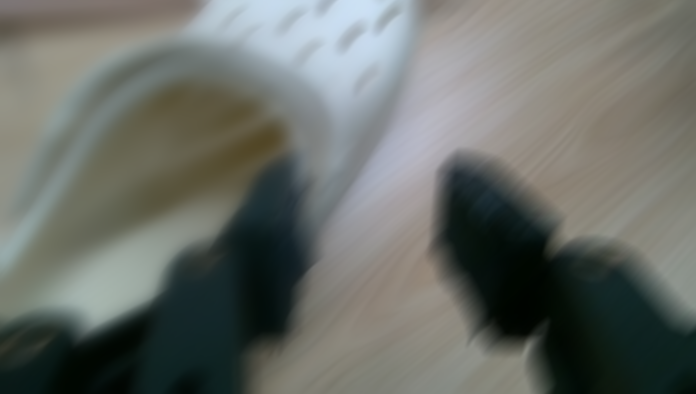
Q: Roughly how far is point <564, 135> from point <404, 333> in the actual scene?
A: About 6.2 inches
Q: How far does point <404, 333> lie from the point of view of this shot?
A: About 7.8 inches
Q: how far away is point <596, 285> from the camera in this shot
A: About 2.6 inches
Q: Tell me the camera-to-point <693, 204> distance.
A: About 10.2 inches
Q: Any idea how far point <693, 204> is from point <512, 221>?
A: About 10.1 inches
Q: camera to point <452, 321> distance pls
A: About 8.0 inches
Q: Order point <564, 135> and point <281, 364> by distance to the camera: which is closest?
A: Point <281, 364>
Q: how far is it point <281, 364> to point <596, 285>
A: About 5.8 inches
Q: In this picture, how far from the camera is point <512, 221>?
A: About 3.0 inches
